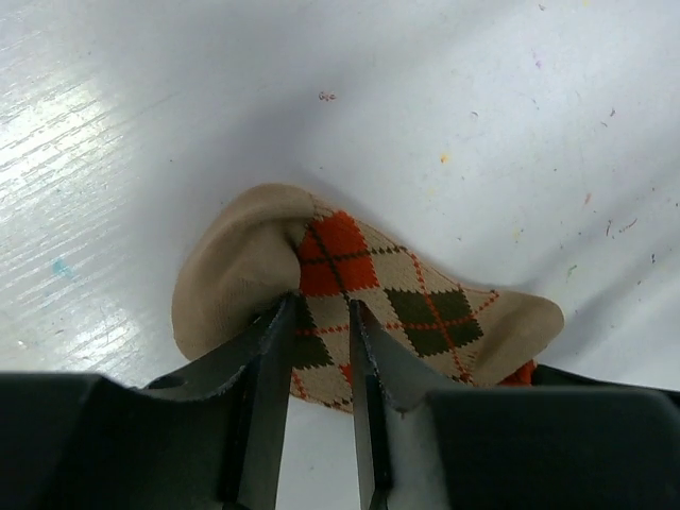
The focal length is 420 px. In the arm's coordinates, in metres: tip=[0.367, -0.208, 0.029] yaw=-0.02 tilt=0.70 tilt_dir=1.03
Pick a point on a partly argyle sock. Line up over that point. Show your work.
Partly argyle sock: pixel (279, 241)
Going straight down, the gripper lands at: (310, 294)
Gap right in the picture ≈ -0.013 m
Gap up in the picture ≈ 0.024 m
Picture right, in the arm's axes = (cos(yaw), sin(yaw)) = (cos(-0.02), sin(-0.02)) = (1.000, -0.020)
Picture up, in the arm's axes = (-sin(yaw), cos(yaw)) = (0.020, 1.000)
Move = gap right × picture right + gap up × picture up = -0.013 × (1.000, -0.020) + 0.024 × (0.020, 1.000) = (-0.013, 0.024) m
Target = tip + move = (0.367, -0.208) + (-0.013, 0.024) = (0.354, -0.184) m
Distance to move = √((-0.013)² + 0.024²) = 0.027 m
Lined up already (within 0.02 m)? 0.027 ≥ 0.02, so no
